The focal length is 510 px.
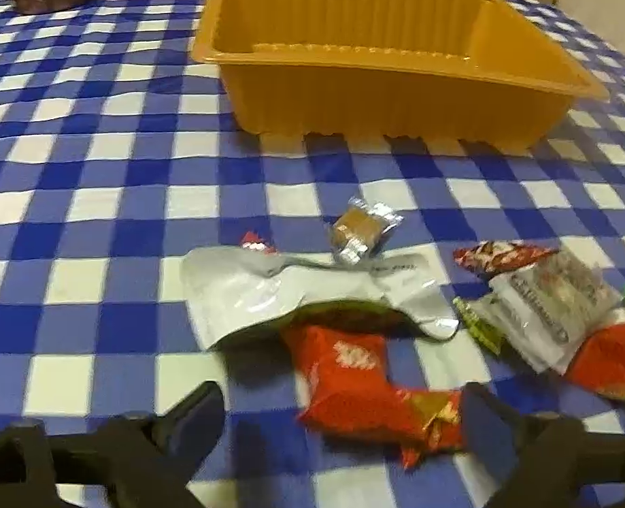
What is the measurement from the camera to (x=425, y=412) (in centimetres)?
17.5

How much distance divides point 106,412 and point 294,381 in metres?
0.08

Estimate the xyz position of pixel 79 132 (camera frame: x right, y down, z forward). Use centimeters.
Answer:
(-15.6, -8.1, 30.9)

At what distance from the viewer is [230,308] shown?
0.19 metres

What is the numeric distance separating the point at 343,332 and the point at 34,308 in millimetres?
140

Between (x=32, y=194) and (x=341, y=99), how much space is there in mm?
193

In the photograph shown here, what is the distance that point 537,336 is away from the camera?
181 mm

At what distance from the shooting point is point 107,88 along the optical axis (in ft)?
1.16

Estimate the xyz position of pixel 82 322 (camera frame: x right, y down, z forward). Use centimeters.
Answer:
(-10.1, 2.9, 20.5)

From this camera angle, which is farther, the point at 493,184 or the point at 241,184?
the point at 493,184

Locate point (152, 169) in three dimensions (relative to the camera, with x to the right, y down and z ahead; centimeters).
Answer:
(-9.5, -5.0, 28.8)

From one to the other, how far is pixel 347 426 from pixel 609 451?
3.91 inches

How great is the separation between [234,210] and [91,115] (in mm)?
147

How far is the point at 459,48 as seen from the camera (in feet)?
1.49

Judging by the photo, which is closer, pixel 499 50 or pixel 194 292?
pixel 194 292

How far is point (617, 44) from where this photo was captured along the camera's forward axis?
1.970 feet

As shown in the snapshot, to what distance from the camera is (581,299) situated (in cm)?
20.1

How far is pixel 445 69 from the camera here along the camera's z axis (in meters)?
0.28

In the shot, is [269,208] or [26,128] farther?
[26,128]

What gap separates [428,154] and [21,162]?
0.27 m

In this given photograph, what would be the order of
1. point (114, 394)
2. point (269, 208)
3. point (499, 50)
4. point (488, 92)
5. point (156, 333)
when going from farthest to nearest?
point (499, 50) → point (488, 92) → point (269, 208) → point (156, 333) → point (114, 394)

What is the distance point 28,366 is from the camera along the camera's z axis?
185 mm

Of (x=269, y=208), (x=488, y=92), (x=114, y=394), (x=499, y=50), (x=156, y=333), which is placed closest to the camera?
(x=114, y=394)
